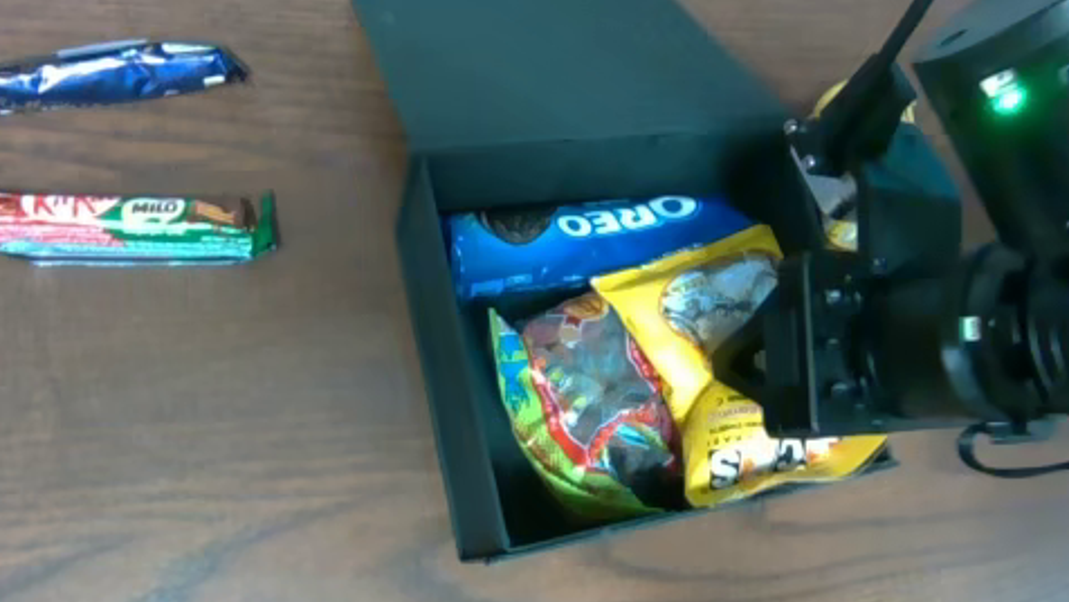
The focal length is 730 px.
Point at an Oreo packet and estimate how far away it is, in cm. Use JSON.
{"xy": [524, 248], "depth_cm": 36.1}
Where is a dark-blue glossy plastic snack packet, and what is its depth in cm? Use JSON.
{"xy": [120, 70], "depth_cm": 35.6}
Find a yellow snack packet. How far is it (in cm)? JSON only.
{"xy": [683, 297], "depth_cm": 36.0}
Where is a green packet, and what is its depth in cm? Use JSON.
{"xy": [66, 230], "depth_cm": 33.1}
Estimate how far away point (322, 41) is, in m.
0.411
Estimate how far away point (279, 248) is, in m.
0.378
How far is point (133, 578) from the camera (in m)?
0.328
